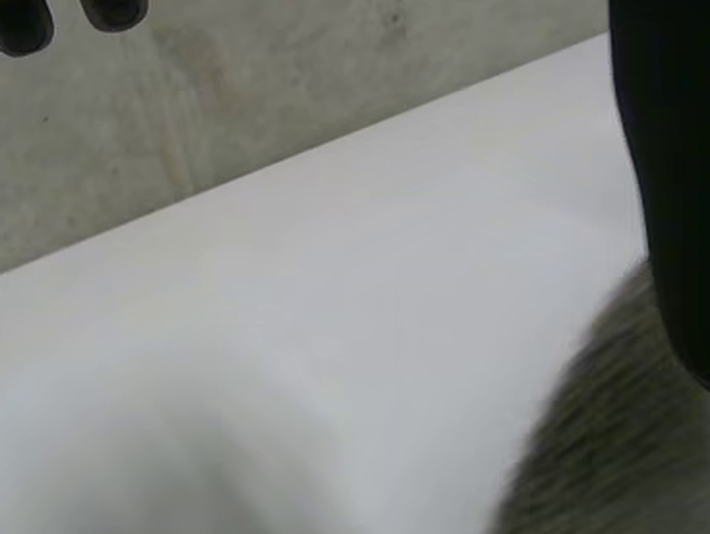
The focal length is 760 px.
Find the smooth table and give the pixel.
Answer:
[115,442]

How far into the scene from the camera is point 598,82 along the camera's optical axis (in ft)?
2.14

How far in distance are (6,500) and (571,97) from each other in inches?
20.05

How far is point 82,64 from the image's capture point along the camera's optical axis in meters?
0.51

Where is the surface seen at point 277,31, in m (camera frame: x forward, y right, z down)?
(0.577, -0.059, -0.180)

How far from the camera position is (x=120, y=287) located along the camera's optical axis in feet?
1.54

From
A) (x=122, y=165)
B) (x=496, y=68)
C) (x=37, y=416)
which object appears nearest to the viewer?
(x=37, y=416)

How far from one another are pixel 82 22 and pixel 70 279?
0.563ft

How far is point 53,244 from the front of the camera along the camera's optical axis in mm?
528

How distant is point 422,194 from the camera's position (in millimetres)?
508

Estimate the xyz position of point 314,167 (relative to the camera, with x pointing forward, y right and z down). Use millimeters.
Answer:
(579, -31, -76)

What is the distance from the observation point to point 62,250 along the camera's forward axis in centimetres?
52.8

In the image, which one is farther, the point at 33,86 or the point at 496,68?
the point at 496,68

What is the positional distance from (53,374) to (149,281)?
0.09 meters

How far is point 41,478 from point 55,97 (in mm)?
274

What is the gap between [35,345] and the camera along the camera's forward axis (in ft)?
1.41

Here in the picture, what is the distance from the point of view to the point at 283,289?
43.5cm

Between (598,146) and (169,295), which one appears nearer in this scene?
(169,295)
